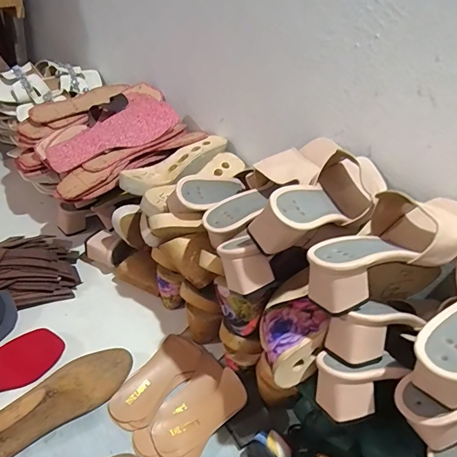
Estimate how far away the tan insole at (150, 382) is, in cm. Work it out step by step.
Endpoints: (193, 341), (118, 424)
True span: about 17.5 cm
Span in the image = sqrt((193 - 118)^2 + (424 - 341)^2) = 112 px
Focal length: about 390 px
Depth = focal length * true span / span in the image = 390 * 17.5 / 112 = 60.9 cm
